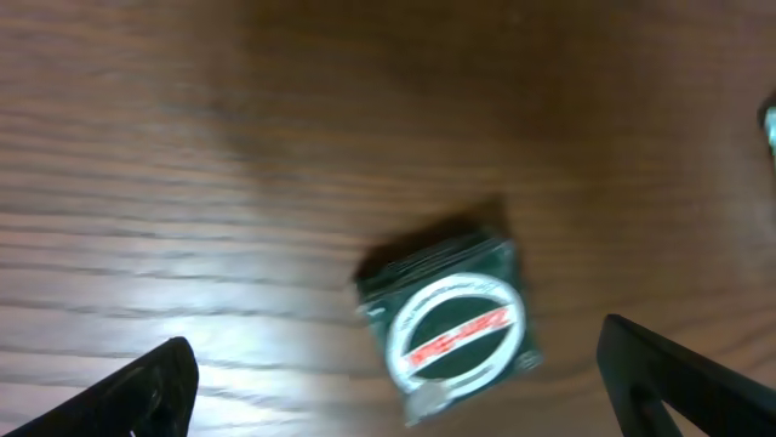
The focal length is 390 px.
whats the distance to the dark green packet @ 451,321 from the gripper fingers
Answer: 6.5 cm
